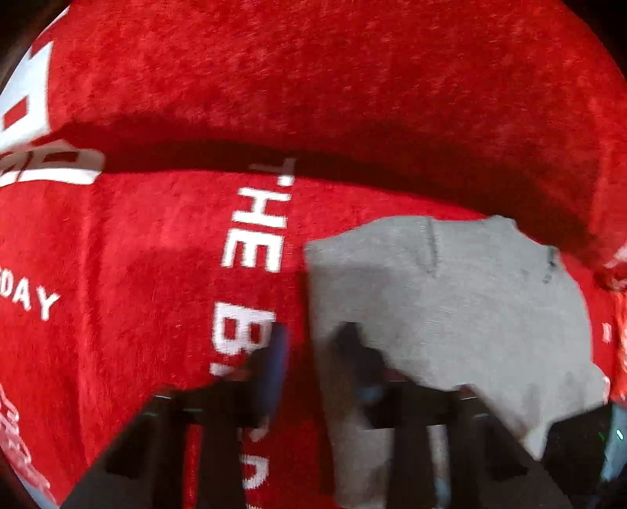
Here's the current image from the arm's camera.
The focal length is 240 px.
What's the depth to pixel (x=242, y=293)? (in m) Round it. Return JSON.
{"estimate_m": 0.14}

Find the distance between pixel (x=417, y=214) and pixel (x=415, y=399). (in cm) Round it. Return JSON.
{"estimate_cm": 14}

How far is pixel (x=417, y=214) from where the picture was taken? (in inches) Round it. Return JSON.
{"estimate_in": 7}

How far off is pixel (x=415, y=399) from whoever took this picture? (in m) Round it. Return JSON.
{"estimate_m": 0.07}

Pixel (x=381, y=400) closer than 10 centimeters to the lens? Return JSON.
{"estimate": true}

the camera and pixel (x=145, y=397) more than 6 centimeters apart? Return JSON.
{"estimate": true}

